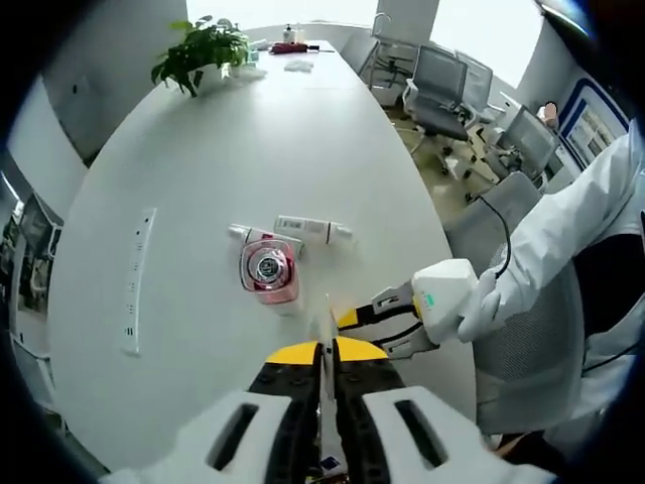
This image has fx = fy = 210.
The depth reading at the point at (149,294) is 26 cm.
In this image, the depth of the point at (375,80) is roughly 155 cm.
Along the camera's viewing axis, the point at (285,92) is 56 cm out.
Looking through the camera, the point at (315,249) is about 33 cm away.
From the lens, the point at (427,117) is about 122 cm away.
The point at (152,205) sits 34 cm from the camera.
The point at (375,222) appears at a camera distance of 35 cm.
